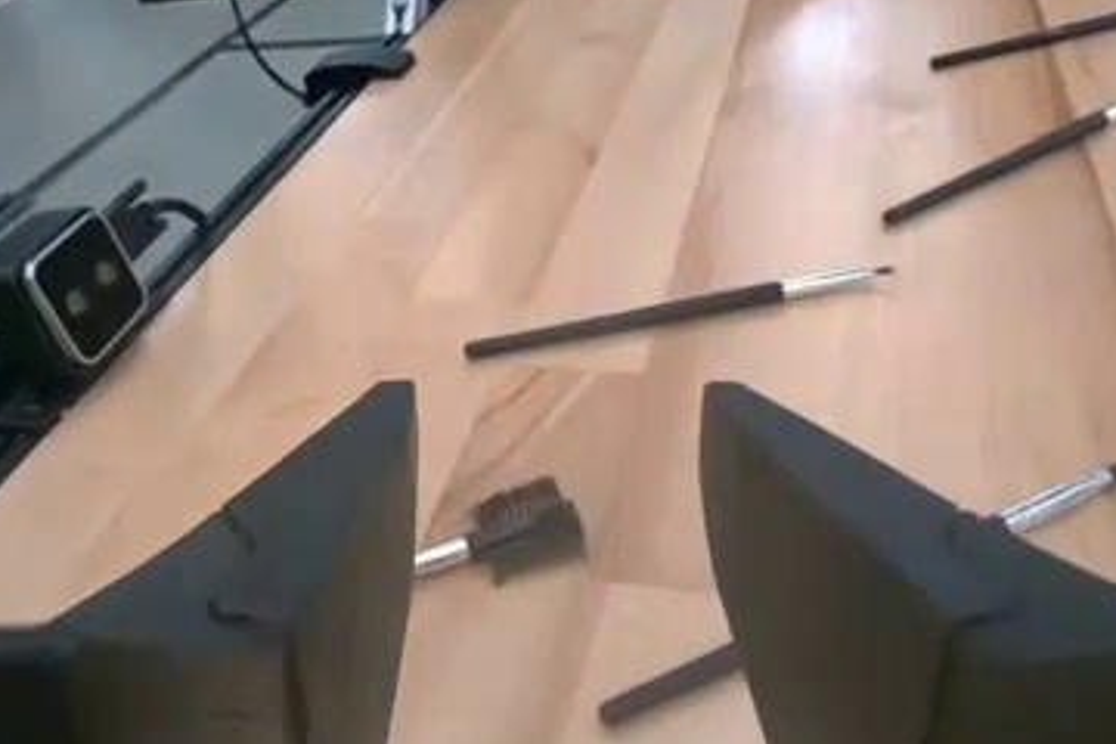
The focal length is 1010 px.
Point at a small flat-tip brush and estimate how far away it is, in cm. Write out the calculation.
Pixel: (525, 537)
Edge pixels: (484, 499), (507, 576)
Span in the image = √((507 − 484)² + (576 − 499)²) = 80 px
Actual span ≈ 2.2 cm
Depth = focal length × actual span ÷ span in the image = 1010 × 2.2 ÷ 80 = 27.8 cm
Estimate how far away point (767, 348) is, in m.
0.31
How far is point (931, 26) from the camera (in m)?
0.48
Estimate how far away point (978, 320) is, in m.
0.30
